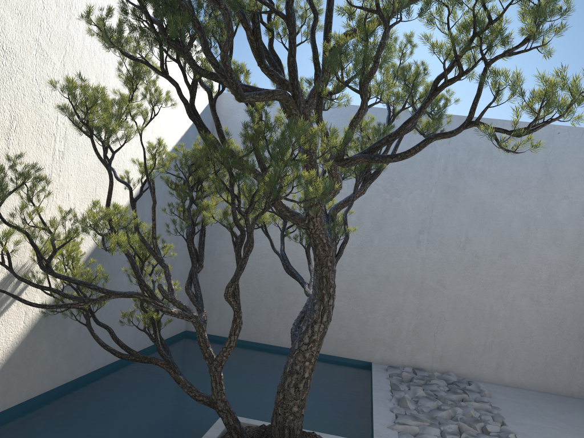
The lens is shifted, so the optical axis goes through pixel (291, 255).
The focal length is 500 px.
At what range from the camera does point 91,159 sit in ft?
11.3

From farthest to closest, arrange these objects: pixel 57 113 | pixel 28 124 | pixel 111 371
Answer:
pixel 111 371 → pixel 57 113 → pixel 28 124

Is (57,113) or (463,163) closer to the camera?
(57,113)

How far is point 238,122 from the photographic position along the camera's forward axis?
5704 mm

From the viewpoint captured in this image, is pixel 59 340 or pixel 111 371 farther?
pixel 111 371

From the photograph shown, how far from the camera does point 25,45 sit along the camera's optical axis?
8.81 ft

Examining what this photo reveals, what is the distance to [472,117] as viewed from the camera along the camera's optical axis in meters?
1.69

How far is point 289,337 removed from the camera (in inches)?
222

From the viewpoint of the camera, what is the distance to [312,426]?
3478 millimetres

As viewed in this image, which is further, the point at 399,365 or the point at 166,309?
the point at 399,365

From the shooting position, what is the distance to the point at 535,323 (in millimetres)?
5248

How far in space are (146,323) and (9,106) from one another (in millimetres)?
1359

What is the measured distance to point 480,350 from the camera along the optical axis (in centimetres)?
533

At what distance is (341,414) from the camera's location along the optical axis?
3.81 meters

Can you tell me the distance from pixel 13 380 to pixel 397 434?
2.44m

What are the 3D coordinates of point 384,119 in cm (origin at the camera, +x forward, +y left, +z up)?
(546, -100, 147)

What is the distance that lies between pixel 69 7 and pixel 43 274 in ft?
5.22

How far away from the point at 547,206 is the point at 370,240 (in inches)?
72.4

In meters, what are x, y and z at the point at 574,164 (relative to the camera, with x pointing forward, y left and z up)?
(5.17, -2.90, 0.93)

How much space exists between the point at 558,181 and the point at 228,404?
426cm

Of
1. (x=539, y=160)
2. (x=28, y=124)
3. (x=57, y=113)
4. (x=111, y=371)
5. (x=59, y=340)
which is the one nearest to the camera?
(x=28, y=124)

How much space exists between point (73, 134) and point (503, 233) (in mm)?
4198

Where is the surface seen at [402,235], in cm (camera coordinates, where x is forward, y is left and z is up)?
(545, -119, 21)
